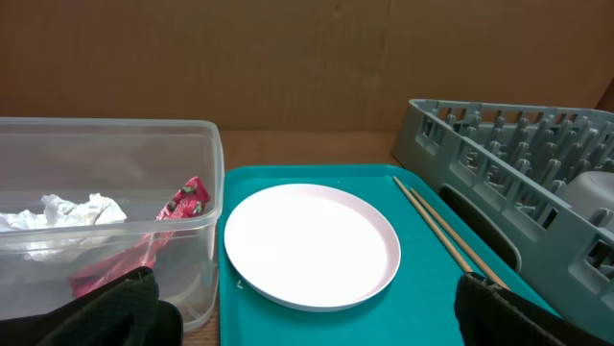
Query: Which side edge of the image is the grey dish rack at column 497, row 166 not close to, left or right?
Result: left
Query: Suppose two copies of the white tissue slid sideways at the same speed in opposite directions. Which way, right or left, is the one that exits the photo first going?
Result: left
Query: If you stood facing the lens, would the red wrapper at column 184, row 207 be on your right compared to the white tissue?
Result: no
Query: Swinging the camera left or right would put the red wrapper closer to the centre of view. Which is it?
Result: left
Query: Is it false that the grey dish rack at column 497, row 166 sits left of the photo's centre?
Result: yes
